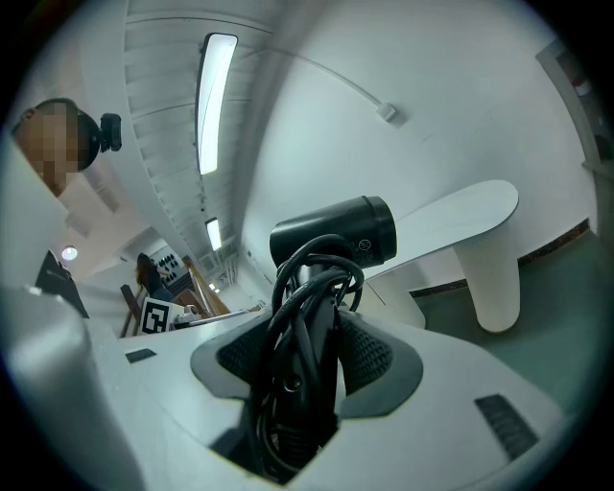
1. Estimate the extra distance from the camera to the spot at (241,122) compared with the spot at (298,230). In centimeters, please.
about 117.0 cm
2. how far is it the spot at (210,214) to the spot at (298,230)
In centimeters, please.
about 287.7 cm
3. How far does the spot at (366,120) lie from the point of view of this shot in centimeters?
about 70.1 cm
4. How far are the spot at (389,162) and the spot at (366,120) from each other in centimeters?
about 30.2 cm
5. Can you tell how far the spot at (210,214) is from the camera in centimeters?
about 235.1 cm
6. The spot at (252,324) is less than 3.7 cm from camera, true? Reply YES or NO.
NO
